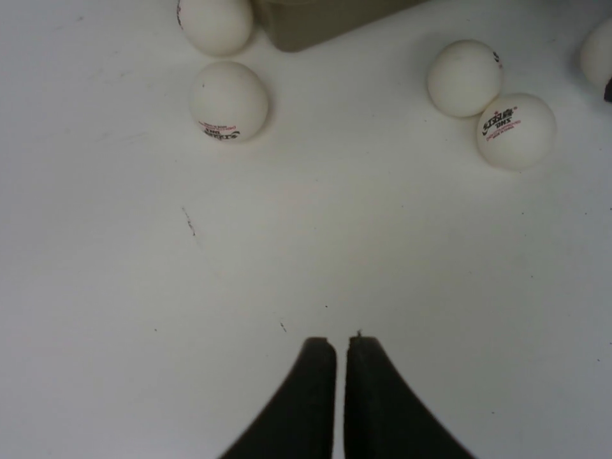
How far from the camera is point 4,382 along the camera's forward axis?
27.0 centimetres

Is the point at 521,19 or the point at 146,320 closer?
the point at 146,320

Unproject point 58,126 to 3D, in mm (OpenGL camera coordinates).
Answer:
(-131, 55, -315)

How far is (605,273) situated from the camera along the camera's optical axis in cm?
30.7

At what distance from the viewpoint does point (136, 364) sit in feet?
0.905

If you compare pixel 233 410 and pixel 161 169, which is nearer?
pixel 233 410

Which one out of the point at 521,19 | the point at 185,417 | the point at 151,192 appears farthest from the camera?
the point at 521,19

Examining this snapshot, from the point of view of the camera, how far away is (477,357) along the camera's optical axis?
28.7 cm

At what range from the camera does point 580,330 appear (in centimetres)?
29.5

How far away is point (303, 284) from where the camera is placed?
294 mm

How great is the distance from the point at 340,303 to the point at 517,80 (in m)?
0.176

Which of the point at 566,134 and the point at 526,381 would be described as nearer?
the point at 526,381

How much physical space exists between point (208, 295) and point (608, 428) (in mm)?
209

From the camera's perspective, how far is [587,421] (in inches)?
11.03

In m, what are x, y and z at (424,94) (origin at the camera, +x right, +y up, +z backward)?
(0.070, 0.079, -0.336)

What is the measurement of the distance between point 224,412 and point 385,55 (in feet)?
0.722

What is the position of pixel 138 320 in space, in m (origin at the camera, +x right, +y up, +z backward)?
(-0.081, -0.044, -0.283)

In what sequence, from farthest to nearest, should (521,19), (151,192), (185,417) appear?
(521,19) → (151,192) → (185,417)

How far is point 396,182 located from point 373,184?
0.013 m

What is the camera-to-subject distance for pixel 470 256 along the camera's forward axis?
30.5 centimetres

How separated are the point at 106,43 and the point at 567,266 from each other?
0.935 ft

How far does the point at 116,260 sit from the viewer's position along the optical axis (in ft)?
0.959

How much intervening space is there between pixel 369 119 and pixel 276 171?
0.205 feet
